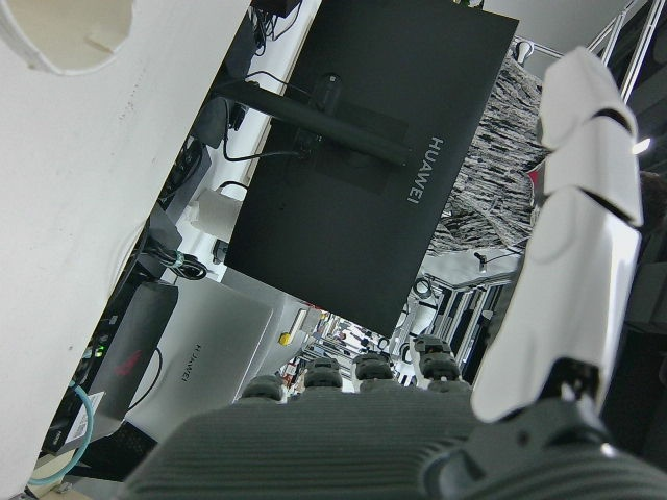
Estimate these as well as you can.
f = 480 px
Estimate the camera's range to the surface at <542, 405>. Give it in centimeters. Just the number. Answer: 8.4
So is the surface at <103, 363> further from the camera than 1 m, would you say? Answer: No
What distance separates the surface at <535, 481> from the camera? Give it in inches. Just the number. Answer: 3.1
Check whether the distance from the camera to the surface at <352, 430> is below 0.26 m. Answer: Yes
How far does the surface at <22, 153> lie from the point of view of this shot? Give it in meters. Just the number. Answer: 0.361
